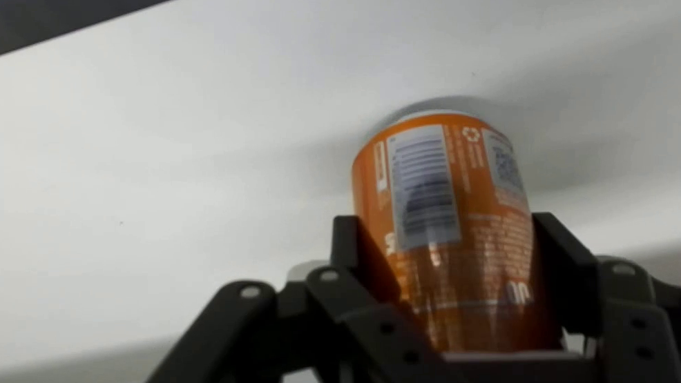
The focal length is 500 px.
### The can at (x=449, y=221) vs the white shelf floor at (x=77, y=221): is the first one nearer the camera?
Yes.

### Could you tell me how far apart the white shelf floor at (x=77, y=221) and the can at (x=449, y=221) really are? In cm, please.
14.5 cm.

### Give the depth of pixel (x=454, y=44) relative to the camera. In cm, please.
14.0 cm.

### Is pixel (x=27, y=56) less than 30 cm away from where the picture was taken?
Yes.

